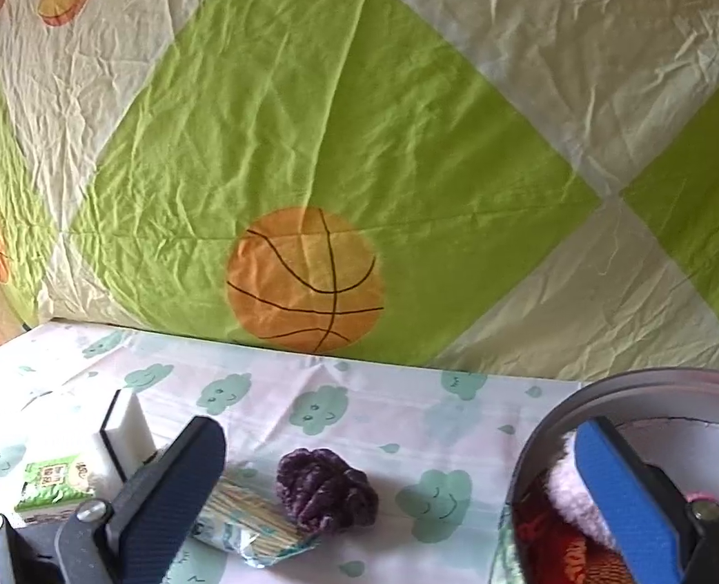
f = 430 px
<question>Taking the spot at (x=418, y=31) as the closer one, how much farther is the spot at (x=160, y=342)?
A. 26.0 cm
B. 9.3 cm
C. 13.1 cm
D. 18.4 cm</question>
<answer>D</answer>
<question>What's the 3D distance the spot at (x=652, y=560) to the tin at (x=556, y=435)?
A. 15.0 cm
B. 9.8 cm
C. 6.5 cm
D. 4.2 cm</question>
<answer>A</answer>
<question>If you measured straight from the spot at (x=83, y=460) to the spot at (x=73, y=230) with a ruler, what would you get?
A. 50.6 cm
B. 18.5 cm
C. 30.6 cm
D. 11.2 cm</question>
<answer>C</answer>
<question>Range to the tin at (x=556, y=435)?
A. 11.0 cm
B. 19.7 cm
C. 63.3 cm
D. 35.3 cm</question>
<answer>B</answer>
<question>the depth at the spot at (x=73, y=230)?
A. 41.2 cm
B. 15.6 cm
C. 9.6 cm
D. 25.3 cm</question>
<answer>A</answer>
